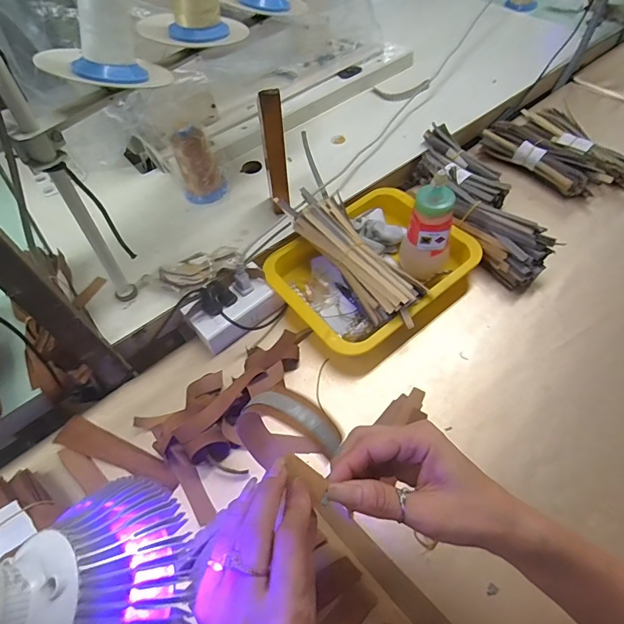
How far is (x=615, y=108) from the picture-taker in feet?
2.589

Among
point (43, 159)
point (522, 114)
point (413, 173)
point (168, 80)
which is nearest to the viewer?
point (43, 159)

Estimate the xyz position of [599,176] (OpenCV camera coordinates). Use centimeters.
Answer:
(43.1, -20.3, 62.6)

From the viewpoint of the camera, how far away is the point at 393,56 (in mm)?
831

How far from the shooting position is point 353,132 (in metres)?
0.746

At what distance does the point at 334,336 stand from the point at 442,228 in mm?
189

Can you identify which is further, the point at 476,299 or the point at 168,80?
the point at 476,299

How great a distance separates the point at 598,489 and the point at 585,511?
0.029 metres

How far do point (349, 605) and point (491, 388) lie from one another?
28.7cm

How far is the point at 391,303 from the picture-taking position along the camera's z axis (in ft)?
1.623

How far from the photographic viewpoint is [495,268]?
0.570 meters

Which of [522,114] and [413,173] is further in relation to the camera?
[522,114]

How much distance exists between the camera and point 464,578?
0.390 meters

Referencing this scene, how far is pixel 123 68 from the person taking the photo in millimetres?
423

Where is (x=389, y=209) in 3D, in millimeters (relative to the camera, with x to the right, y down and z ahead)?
(118, -156, 636)

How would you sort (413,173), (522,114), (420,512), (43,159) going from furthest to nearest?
(522,114) → (413,173) → (43,159) → (420,512)

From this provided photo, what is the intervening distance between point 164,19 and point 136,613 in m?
0.576

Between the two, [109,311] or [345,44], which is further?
[345,44]

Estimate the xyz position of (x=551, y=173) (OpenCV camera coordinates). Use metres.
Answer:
(0.377, -0.218, 0.657)

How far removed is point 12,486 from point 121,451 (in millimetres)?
102

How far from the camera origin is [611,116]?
791 mm

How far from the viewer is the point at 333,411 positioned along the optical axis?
0.482 meters

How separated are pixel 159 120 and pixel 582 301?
2.101 ft
